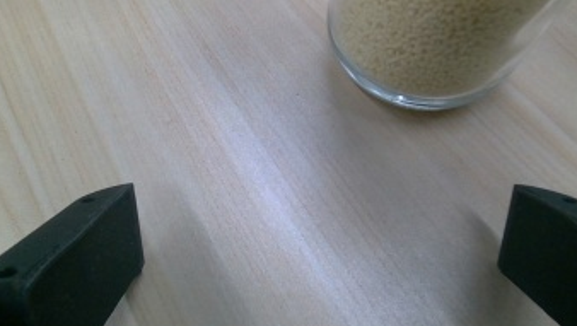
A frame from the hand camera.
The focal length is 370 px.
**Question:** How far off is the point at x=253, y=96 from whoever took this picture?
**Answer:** about 7.0 in

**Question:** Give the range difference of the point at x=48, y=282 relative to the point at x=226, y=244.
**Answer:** about -2.9 in

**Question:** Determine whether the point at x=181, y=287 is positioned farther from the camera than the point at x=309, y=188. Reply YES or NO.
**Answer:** NO

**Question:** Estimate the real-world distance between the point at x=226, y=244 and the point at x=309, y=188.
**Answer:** about 1.6 in

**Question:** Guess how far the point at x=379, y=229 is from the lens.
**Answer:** about 5.8 in

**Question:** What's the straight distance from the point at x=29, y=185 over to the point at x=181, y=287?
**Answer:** about 3.1 in

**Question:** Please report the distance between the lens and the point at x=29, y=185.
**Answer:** about 5.9 in

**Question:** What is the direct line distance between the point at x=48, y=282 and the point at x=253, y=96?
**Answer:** about 4.9 in

